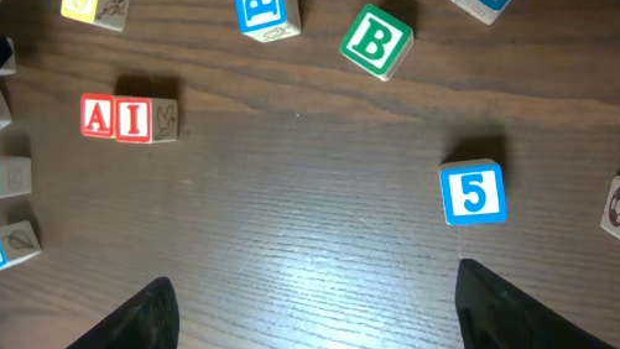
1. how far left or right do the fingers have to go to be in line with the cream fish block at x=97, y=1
Best guess: 14.0 centimetres left.
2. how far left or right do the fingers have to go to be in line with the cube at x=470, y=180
Best guess: 8.7 centimetres right.
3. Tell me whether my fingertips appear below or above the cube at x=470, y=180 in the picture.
The fingertips appear below the cube at x=470, y=180 in the picture.
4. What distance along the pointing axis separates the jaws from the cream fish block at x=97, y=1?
21.4 centimetres more.
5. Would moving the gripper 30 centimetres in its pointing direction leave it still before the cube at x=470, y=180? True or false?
False
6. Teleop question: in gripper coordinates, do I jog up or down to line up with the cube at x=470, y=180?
Shift down.
